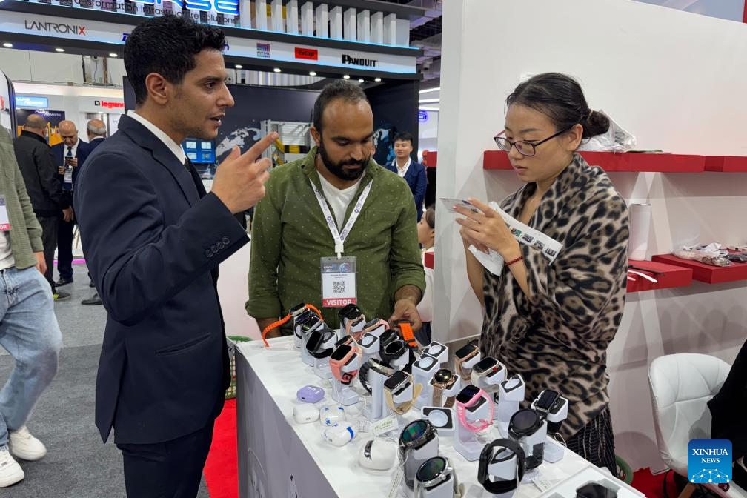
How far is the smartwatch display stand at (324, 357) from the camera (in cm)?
129.3
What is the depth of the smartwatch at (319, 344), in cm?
125.7
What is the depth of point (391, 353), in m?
1.125
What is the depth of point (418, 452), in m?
0.862
